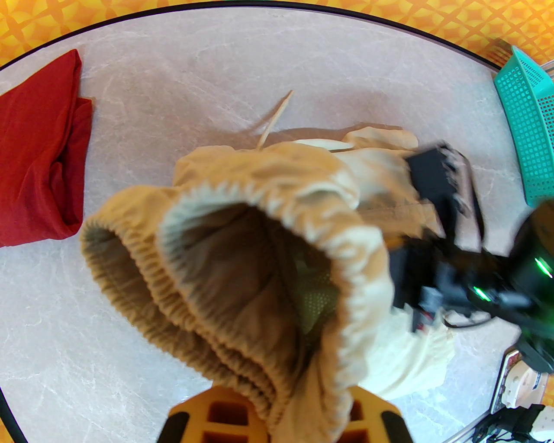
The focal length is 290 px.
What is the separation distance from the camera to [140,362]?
0.807ft

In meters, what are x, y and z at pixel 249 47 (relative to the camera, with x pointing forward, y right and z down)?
(0.288, -0.032, -0.215)

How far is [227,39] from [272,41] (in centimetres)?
5.5

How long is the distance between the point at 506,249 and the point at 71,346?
0.640m

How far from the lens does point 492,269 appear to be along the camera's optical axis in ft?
0.624

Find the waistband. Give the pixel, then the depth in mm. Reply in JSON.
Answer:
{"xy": [359, 268], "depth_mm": 49}

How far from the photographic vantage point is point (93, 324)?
0.777ft

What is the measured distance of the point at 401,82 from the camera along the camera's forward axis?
335 millimetres

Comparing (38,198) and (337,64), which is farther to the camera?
(337,64)

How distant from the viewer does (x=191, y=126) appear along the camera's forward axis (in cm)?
27.0

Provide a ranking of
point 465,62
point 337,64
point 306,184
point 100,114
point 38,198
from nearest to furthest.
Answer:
point 306,184 < point 38,198 < point 100,114 < point 337,64 < point 465,62

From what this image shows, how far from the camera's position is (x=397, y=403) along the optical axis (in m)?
0.310

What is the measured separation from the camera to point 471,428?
0.348m

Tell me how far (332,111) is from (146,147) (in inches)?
8.11

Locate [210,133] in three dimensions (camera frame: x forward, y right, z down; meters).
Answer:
(0.275, -0.066, -0.097)

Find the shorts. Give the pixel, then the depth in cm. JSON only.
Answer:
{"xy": [268, 173], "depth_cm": 5.4}

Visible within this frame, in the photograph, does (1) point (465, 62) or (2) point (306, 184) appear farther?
(1) point (465, 62)

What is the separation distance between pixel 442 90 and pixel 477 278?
32.1cm

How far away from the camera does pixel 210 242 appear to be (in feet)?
0.207
